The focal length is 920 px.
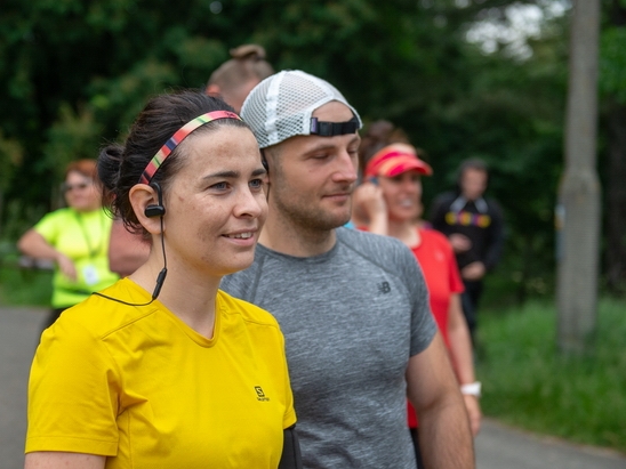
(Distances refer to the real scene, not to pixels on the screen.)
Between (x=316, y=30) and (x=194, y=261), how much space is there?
62.0 feet

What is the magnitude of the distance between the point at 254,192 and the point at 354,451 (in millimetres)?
860

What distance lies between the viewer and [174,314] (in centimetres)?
188

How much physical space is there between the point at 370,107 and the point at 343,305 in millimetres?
20714

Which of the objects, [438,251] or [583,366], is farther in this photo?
[583,366]

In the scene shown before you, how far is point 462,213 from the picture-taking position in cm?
958

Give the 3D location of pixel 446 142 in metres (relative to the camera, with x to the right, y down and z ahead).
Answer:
(3.21, -2.25, 22.68)

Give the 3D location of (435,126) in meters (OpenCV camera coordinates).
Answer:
(2.98, -2.65, 22.79)

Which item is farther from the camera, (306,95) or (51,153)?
(51,153)

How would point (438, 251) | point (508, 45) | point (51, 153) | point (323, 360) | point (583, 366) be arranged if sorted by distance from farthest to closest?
1. point (508, 45)
2. point (51, 153)
3. point (583, 366)
4. point (438, 251)
5. point (323, 360)

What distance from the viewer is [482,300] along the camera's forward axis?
23.3 meters

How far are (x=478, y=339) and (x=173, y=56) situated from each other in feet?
43.0

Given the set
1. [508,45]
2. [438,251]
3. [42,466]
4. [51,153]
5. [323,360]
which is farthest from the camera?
[508,45]

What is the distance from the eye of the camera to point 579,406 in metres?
8.03

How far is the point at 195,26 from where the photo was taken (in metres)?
21.7

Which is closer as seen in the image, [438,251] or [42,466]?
[42,466]

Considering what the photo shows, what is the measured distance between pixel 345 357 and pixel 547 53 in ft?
75.1

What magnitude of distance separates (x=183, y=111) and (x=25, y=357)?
9238 millimetres

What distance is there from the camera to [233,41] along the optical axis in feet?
71.1

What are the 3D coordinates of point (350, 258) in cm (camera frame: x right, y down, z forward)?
(10, 7, 263)

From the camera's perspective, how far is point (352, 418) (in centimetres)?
244

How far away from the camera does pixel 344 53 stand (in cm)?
2180

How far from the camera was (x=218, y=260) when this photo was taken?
1869 millimetres
